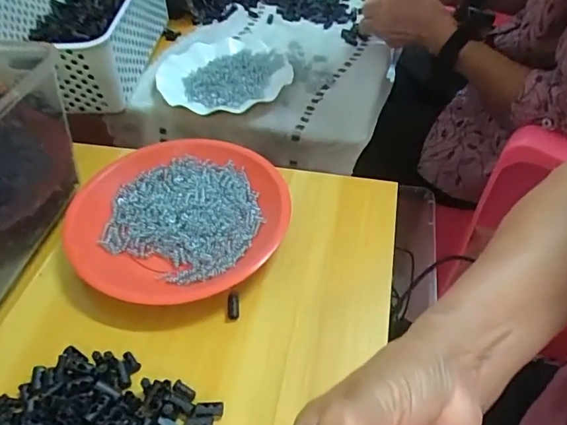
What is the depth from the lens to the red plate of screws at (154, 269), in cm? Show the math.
Edges: (63, 220), (290, 218)
True size across the view ≈ 21.0 cm
Size in pixels = √((290 - 63)² + (220 - 218)²) = 227 px
Focal length ≈ 470 px
Depth = focal length × true size / size in pixels = 470 × 21.0 / 227 = 43.5 cm
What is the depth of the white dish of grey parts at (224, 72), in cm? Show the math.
Edges: (155, 79), (293, 72)
True size across the view ≈ 20.1 cm
Size in pixels = √((293 - 155)² + (79 - 72)²) = 138 px
Depth = focal length × true size / size in pixels = 470 × 20.1 / 138 = 68.5 cm
